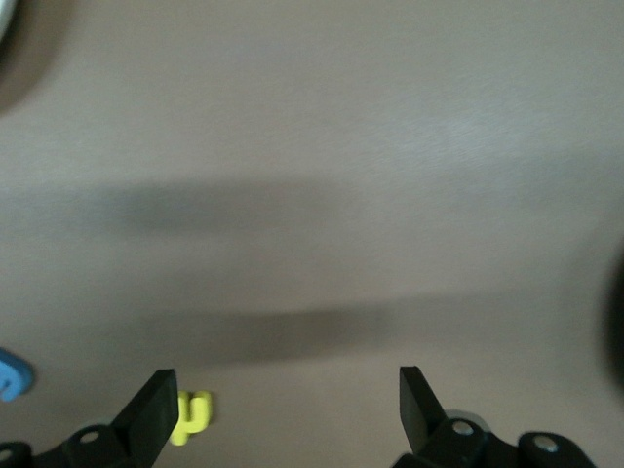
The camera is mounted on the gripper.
Determine the distance from the spot at column 350, row 390 to the spot at column 420, row 265. (Unit: cm) No need to be exact. Reply in plain English.
Answer:
Going straight from the spot at column 350, row 390 to the spot at column 420, row 265 covers 9 cm.
depth of the spot at column 166, row 346
(Unit: cm) No need to be exact. Reply in plain English.
Answer:
From the viewpoint of this photo, the spot at column 166, row 346 is 24 cm away.
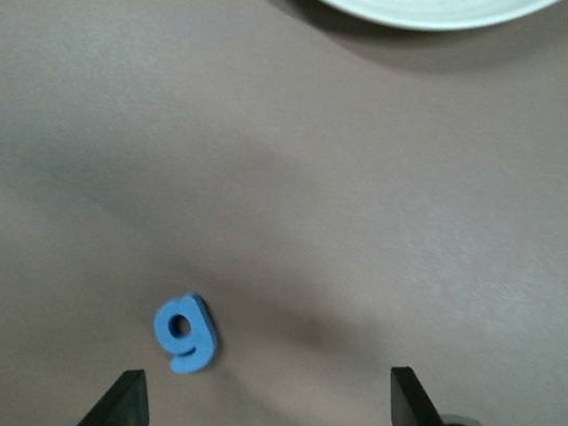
Determine the distance from the spot at column 350, row 324 to the spot at column 89, row 207. (Unit: cm) No need to be exact. Reply in plain English.
Answer:
Going straight from the spot at column 350, row 324 to the spot at column 89, row 207 covers 14 cm.
depth of the spot at column 500, row 194
(Unit: cm) No need to be exact. Reply in plain English.
Answer:
From the viewpoint of this photo, the spot at column 500, row 194 is 19 cm away.
